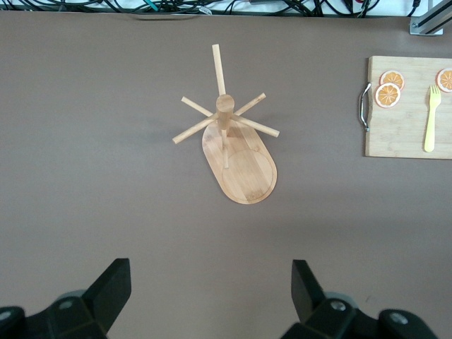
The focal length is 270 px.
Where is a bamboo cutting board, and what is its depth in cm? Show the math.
Location: (396, 135)
Edge pixels: (408, 157), (412, 57)
Apparent size = √((412 − 408)² + (157 − 57)²) = 100 px
Real size ≈ 23.9 cm
Depth = focal length × real size ÷ apparent size = 270 × 23.9 ÷ 100 = 64.5 cm
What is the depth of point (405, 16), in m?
0.659
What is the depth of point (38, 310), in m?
0.644
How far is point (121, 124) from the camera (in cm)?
64.3
